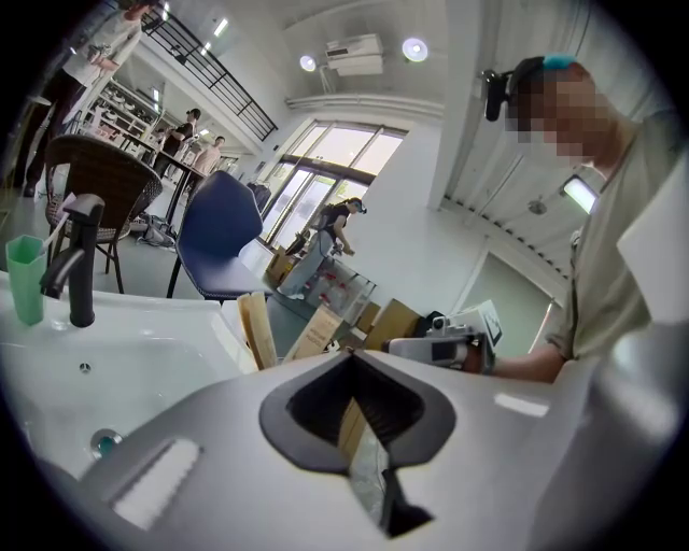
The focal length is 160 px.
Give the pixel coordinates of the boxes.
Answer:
[259,328]

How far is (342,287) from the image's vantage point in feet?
7.449

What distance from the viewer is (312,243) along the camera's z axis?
1.976 m

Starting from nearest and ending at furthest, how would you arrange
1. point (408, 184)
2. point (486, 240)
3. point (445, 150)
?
1. point (445, 150)
2. point (486, 240)
3. point (408, 184)

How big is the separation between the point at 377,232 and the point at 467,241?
5.080 feet

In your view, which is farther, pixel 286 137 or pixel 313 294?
pixel 286 137

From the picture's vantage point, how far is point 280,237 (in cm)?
385.1

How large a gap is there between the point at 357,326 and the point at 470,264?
6.962 feet

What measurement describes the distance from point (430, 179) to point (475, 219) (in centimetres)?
110.8

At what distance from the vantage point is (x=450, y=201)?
2394 millimetres

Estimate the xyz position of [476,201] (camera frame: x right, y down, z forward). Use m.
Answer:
(1.975, -1.121, 2.014)

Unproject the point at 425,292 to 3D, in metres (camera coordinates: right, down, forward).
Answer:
(1.234, 0.286, 2.446)

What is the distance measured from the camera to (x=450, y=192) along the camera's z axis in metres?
2.229

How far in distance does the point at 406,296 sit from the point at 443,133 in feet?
7.241

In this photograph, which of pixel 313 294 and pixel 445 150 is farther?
pixel 313 294

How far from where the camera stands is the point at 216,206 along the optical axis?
61.1 centimetres

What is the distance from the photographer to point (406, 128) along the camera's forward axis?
10.276 feet

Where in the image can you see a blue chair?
(221, 231)

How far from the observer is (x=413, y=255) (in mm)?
2569
